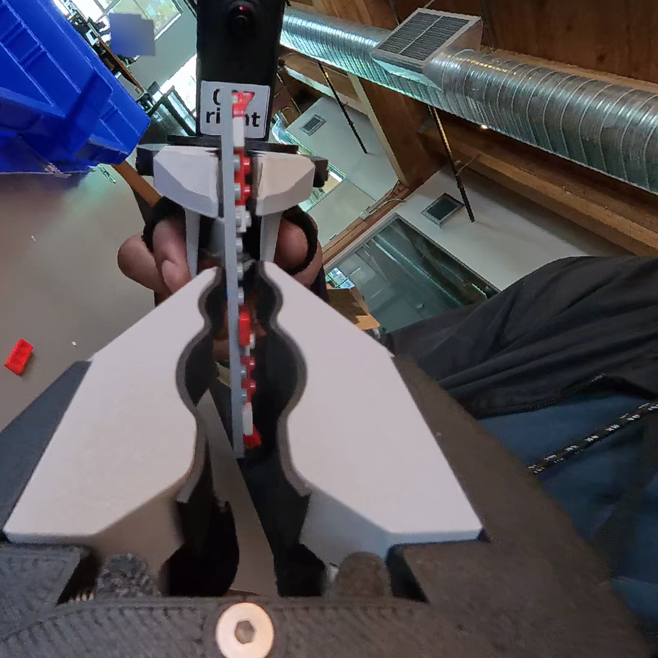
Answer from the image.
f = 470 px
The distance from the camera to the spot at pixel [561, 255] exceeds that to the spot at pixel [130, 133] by 4.32 meters.
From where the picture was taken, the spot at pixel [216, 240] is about 0.20 meters away.
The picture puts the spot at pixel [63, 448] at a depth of 0.07 meters.
